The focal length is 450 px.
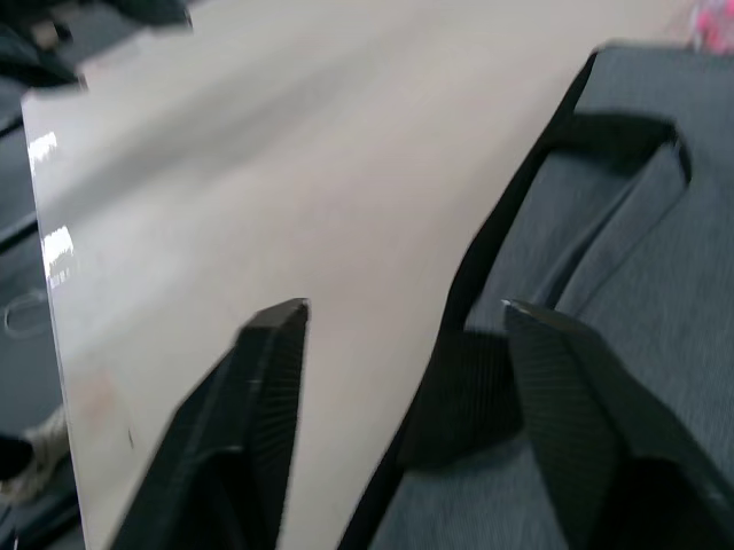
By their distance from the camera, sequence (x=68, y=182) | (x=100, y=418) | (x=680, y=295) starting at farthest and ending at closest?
(x=68, y=182) > (x=100, y=418) > (x=680, y=295)

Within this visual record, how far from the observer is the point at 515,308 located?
9.8 centimetres

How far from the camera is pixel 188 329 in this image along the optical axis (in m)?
0.250

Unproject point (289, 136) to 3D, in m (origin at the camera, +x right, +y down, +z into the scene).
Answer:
(-0.057, -0.101, 0.332)

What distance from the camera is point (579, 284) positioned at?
0.167m

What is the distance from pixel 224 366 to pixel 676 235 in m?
0.177

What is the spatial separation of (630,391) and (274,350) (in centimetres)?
5.5

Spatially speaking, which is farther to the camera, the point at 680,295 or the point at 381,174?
the point at 381,174

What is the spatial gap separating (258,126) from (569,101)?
22.3cm

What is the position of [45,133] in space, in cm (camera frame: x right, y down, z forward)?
(-32.5, -14.1, 44.9)

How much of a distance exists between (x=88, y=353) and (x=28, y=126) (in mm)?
351

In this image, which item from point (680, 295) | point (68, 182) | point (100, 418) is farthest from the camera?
point (68, 182)

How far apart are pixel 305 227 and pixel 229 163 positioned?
102mm

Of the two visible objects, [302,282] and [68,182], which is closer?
[302,282]

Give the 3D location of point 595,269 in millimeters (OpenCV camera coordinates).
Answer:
(86, -1, 169)

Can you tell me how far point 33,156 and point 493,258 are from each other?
0.454m

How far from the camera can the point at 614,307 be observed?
162 millimetres

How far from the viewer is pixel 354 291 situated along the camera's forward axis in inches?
9.24

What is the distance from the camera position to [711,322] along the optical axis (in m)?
0.152

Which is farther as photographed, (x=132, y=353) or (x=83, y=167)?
(x=83, y=167)

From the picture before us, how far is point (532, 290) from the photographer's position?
0.171 metres

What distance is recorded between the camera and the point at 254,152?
1.089ft

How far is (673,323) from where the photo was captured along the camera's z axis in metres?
0.155
